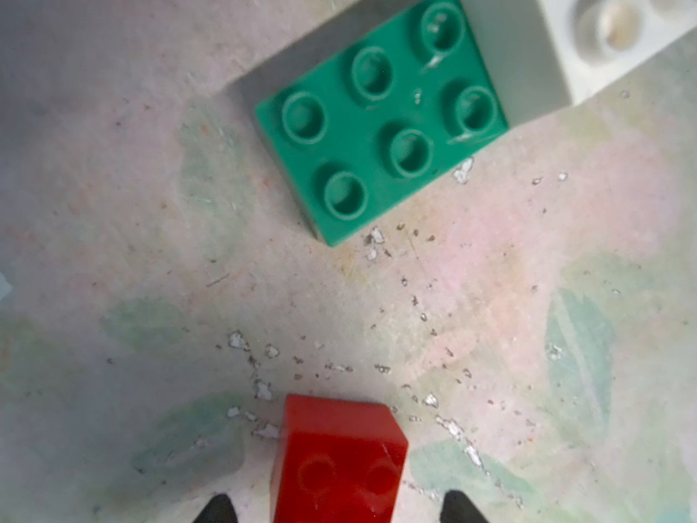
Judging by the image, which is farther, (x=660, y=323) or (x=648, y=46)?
(x=660, y=323)

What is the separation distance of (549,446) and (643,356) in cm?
4.2

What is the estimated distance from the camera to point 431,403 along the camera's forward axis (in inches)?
4.35

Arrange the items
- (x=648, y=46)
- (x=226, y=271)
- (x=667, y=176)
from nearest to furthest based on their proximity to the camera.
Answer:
(x=648, y=46) < (x=226, y=271) < (x=667, y=176)

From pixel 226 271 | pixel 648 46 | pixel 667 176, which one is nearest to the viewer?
pixel 648 46

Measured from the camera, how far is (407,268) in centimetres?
10.3

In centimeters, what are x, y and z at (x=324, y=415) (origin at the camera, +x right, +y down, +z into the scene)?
(-0.6, 3.8, 9.5)

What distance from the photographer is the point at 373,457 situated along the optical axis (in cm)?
8.8

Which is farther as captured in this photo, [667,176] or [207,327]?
[667,176]

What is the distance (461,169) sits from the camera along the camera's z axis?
4.03 inches

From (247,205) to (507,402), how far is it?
9.6cm

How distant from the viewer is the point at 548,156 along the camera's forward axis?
10.7 centimetres

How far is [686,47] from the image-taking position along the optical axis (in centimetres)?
11.0

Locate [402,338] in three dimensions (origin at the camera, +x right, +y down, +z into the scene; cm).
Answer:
(1.5, 2.1, 10.6)

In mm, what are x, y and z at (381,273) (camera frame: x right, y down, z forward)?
(9, 4, 102)

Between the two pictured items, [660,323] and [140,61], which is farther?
[660,323]

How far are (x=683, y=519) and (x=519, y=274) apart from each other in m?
0.121

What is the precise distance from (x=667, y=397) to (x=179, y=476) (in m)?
0.161

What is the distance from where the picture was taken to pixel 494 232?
0.350 ft

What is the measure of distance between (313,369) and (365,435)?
0.073 feet

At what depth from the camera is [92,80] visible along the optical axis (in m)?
0.084

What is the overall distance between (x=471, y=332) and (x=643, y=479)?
0.090m

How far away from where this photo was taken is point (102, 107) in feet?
0.277
